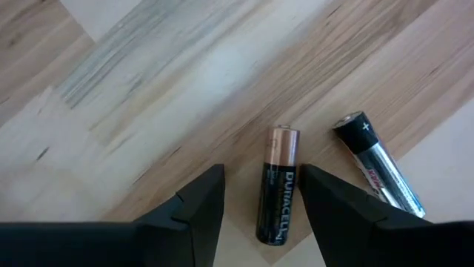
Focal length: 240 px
(1) Judging by the image, how wide do you think the copper-topped battery is?
Solution: ~0.5 inches
(2) If you stretched a string from the copper-topped battery at (279, 186) straight to the table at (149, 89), how long would it be?
Solution: ~2.7 inches
(3) what is distance of the table to the camera
Solution: ~4.0 inches
